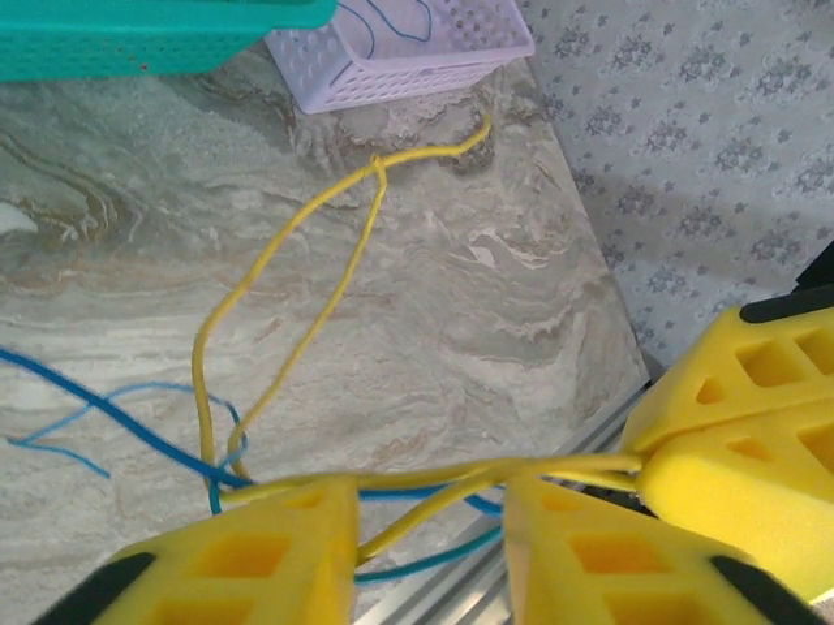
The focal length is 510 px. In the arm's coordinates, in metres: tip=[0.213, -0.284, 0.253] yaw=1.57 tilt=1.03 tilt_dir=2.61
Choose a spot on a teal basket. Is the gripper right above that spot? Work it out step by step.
Teal basket: at (192, 25)
Spot straight below the gripper: (430, 505)
Error right in the picture ~ -0.041 m
Error up in the picture ~ 0.211 m
Picture right, in the arm's axes = (cos(yaw), sin(yaw)) = (cos(1.57), sin(1.57)) = (0.001, 1.000)
Picture up, in the arm's axes = (-sin(yaw), cos(yaw)) = (-1.000, 0.001)
Move = error right * picture right + error up * picture up = -0.041 * (0.001, 1.000) + 0.211 * (-1.000, 0.001) = (-0.211, -0.041) m
Goal = tip + move = (0.213, -0.284) + (-0.211, -0.041) = (0.002, -0.325) m
Length of the move = sqrt((-0.211)**2 + (-0.041)**2) = 0.215 m
Lined up (within 0.02 m)? 0.215 >= 0.02, so no
